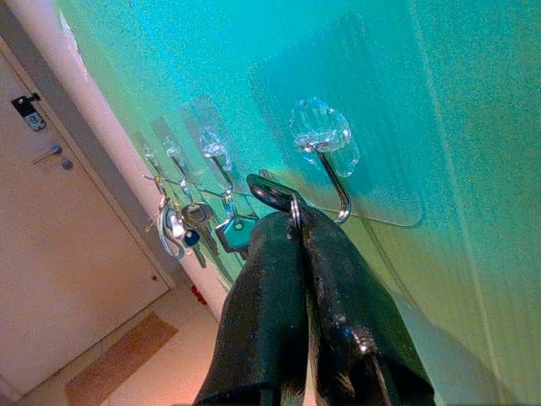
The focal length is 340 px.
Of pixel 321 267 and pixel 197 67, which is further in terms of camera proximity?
pixel 197 67

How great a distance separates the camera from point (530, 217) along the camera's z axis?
62 mm

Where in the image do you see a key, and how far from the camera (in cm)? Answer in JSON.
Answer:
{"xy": [269, 193], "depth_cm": 10.9}

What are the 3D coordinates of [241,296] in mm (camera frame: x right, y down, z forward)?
(-6, 19, 66)

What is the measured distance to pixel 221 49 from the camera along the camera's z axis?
11.0cm

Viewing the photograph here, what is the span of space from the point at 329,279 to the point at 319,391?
21 millimetres

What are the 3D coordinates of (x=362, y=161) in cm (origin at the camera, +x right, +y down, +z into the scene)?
(2.4, -1.0, 8.8)

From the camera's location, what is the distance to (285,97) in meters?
0.098

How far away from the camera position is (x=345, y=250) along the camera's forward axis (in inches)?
3.14

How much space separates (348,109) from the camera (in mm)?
82

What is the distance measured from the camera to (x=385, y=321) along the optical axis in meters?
0.064

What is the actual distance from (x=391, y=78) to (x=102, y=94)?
393 mm

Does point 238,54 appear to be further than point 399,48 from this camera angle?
Yes

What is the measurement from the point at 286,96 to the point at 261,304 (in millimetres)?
60

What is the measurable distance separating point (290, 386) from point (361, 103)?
0.060m

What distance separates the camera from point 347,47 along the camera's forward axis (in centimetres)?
7.3

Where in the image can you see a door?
[68,255]

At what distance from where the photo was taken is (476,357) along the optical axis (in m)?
0.098

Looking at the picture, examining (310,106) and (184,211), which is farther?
(184,211)
